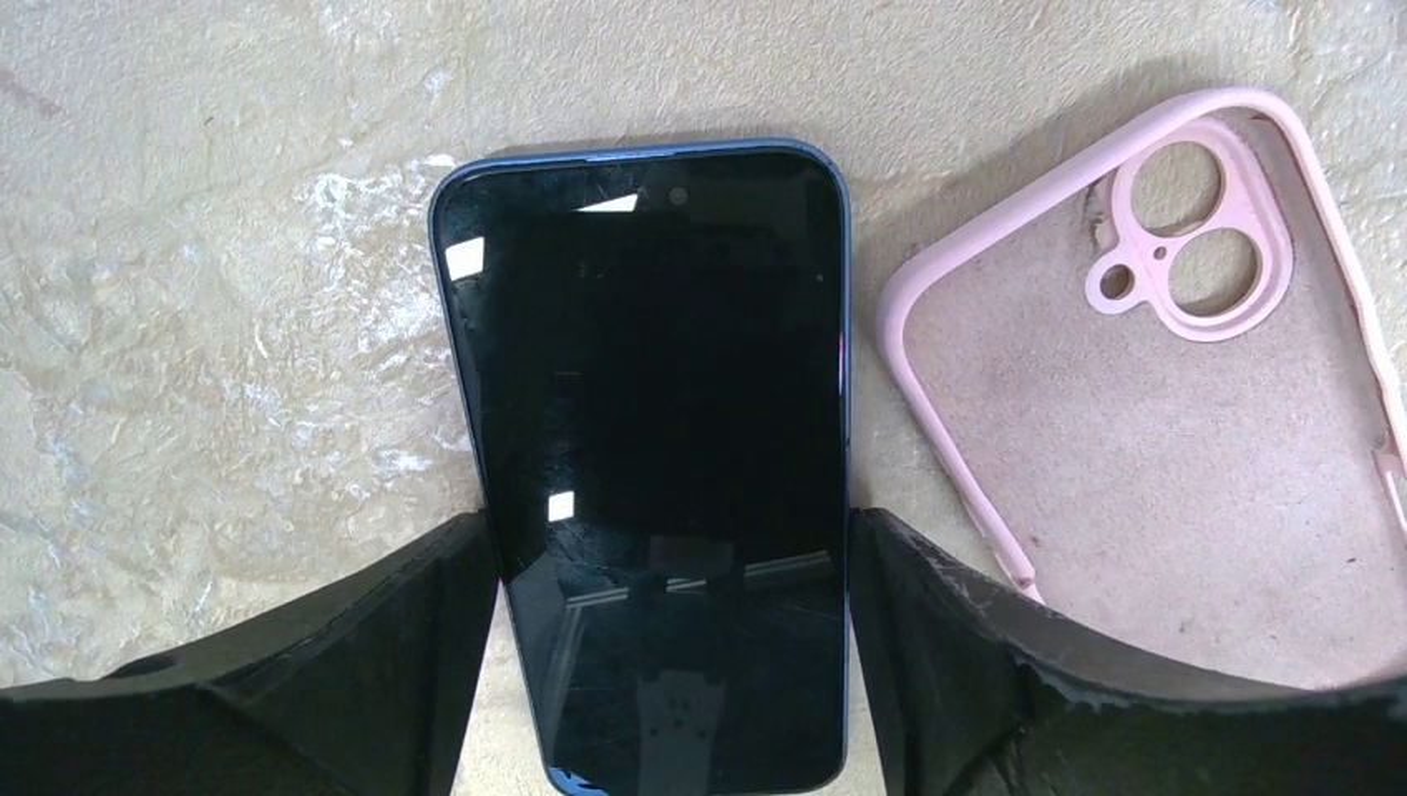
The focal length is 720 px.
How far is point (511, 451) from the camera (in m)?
0.134
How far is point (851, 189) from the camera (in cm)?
12.7
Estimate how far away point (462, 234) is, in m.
0.122
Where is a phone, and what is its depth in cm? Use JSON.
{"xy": [642, 266], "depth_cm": 12.2}
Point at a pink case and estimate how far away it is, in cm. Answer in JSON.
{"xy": [1165, 440], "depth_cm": 14.1}
